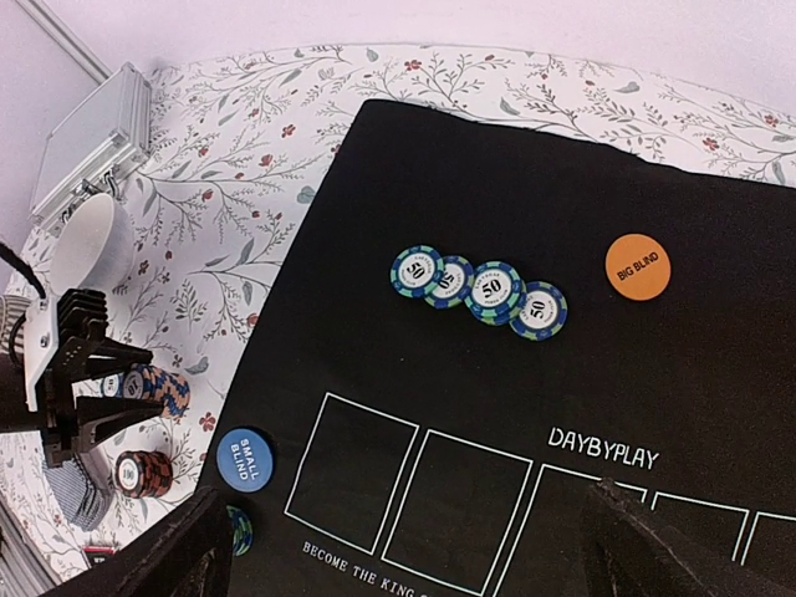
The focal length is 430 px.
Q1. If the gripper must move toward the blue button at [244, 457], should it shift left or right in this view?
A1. Left.

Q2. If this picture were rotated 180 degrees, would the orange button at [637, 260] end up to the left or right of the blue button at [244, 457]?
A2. Left.

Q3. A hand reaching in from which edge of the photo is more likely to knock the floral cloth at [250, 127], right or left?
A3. Left.

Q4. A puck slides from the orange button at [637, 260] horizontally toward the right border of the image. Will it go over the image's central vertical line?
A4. No.

